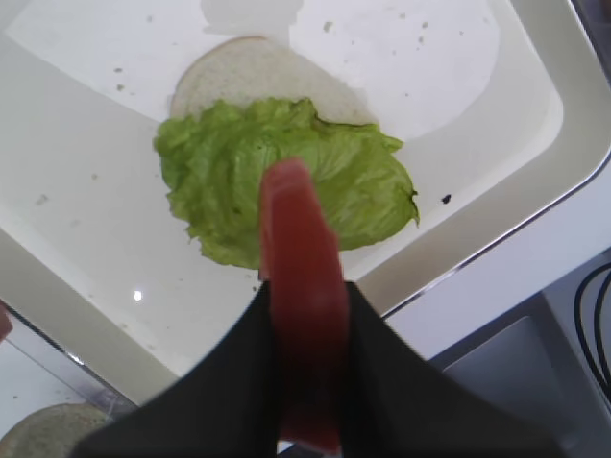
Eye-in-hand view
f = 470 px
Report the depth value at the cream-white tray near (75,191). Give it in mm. Looks like 208 millimetres.
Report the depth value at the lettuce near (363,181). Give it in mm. Looks like 182 millimetres.
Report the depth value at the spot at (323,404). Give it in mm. Looks like 105 millimetres.
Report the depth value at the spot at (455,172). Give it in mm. Looks like 218 millimetres.
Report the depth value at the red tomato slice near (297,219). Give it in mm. Looks like 104 millimetres.
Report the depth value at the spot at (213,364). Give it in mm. Looks like 80 millimetres.
